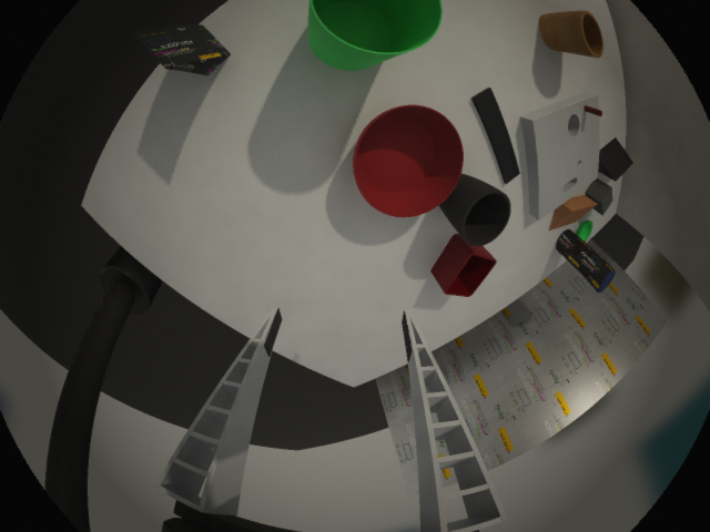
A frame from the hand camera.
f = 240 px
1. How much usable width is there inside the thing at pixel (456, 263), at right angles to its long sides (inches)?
2.0
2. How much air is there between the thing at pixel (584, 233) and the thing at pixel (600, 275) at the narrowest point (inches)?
0.6
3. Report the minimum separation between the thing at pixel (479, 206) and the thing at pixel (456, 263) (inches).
1.1
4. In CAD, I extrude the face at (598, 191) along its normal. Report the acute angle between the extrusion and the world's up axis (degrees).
90
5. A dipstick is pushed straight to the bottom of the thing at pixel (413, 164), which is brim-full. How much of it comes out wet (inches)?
1.3
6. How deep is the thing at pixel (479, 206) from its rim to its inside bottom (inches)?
2.3
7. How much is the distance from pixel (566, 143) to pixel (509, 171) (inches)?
4.2
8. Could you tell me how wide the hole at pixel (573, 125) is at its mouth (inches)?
1.3
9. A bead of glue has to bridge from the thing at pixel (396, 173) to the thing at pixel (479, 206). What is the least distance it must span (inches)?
0.3
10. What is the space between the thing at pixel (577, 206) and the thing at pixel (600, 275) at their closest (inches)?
0.4
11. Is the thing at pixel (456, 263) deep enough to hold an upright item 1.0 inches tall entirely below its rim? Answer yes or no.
Yes.
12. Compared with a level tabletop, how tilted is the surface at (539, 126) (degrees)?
2
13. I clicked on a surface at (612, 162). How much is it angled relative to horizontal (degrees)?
53
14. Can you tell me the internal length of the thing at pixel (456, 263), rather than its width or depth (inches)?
2.4
